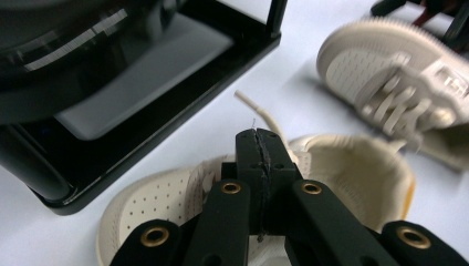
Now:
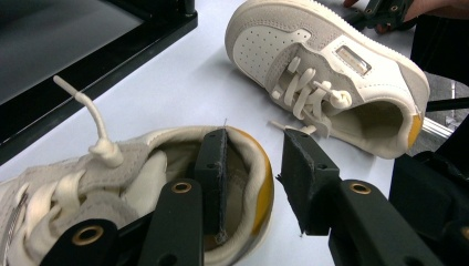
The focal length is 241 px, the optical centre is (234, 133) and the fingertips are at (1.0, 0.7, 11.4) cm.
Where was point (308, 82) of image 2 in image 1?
[404, 101]
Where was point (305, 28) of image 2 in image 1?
[404, 52]
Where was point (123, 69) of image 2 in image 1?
[226, 81]
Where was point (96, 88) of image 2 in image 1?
[208, 97]
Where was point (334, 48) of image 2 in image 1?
[434, 70]
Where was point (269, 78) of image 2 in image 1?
[361, 95]
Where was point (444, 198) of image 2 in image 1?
out of view
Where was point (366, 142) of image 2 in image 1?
[455, 159]
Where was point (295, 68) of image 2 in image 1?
[392, 87]
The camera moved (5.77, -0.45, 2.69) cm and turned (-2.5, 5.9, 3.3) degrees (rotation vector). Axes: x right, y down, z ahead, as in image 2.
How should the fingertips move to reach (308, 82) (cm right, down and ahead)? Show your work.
Same point in image 1: (404, 101)
Lens distortion: small
Without the rotation = (404, 101) rotated by (2.5, -5.9, -3.3) degrees = (368, 84)
Parallax in x = 368 − 308 = 60 px
Pixels from centre = 368 − 234 = 134 px
Depth = (focal length × move right − pixels from centre × move ahead) ÷ parallax = (241 × 5.77 − 134 × 2.69) ÷ 60 = (1390.57 − 360.46) ÷ 60 = 1030.11 ÷ 60 = 17.2 cm
Right of the camera = (x − centre x) × depth ÷ focal length = (308 − 234) × 17.2 ÷ 241 = 5.3 cm
Down from the camera = (y − centre y) × depth ÷ focal length = (82 − 133) × 17.2 ÷ 241 = -3.6 cm
Offset = (right, down, depth) − fingertips = (5.3, -3.6, 17.2) − (1.0, 0.7, 11.4) = (4.3, -4.3, 5.8) cm
Would the fingertips close on that exact spot? no
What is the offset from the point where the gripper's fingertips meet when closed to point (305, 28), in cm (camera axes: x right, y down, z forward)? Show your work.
Same point in image 1: (404, 52)
Lens distortion: small
Without the rotation = (404, 52) rotated by (2.5, -5.9, -3.3) degrees = (367, 37)
Parallax in x = 367 − 305 = 62 px
Pixels from centre = 367 − 234 = 133 px
Depth = (focal length × move right − pixels from centre × move ahead) ÷ parallax = (241 × 5.77 − 133 × 2.69) ÷ 62 = (1390.57 − 357.77) ÷ 62 = 1032.8 ÷ 62 = 16.7 cm
Right of the camera = (x − centre x) × depth ÷ focal length = (305 − 234) × 16.7 ÷ 241 = 4.9 cm
Down from the camera = (y − centre y) × depth ÷ focal length = (28 − 133) × 16.7 ÷ 241 = -7.3 cm
Offset = (right, down, depth) − fingertips = (4.9, -7.3, 16.7) − (1.0, 0.7, 11.4) = (3.9, -8.0, 5.3) cm
Would the fingertips close on that exact spot? no
